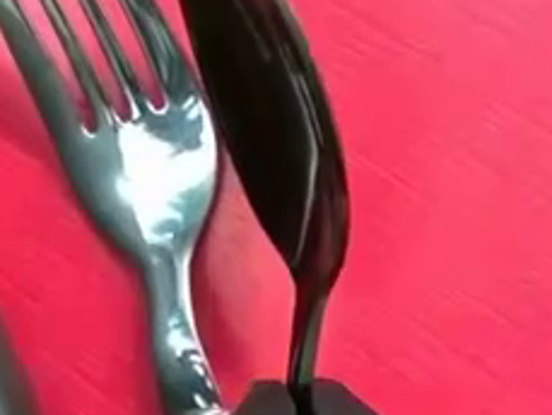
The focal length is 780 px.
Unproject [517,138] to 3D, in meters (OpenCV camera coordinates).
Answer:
(0.035, -0.010, 0.117)

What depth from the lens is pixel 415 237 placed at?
120 millimetres

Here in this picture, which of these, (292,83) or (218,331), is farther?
(218,331)

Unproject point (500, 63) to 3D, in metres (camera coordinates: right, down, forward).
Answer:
(0.032, -0.020, 0.118)

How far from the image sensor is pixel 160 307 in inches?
4.85

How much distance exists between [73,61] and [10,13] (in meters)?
0.014

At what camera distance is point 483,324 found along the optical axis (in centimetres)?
11.7

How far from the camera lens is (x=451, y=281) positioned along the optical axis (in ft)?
0.388

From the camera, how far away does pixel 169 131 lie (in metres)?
0.125

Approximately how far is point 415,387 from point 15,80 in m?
0.085

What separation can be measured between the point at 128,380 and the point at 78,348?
0.036 feet

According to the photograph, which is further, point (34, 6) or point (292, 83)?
point (34, 6)

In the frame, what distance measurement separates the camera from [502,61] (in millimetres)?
118

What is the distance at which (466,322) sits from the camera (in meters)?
0.118

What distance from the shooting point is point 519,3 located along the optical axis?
0.117 meters

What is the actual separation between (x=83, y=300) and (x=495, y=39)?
0.078 metres

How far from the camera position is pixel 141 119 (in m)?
0.126

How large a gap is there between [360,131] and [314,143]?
0.023 meters

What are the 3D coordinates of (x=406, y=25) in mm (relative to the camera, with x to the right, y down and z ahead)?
(19, -27, 121)

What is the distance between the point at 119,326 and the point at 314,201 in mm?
48
